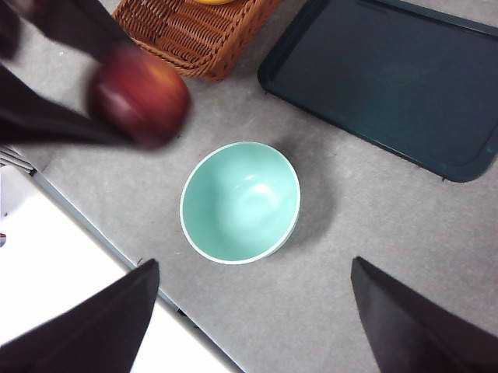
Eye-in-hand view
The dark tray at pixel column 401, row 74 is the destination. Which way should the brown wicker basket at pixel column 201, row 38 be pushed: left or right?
Right.
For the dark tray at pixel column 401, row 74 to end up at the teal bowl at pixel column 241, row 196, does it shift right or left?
Left.
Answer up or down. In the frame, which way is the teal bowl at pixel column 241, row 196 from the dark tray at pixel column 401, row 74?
Down.
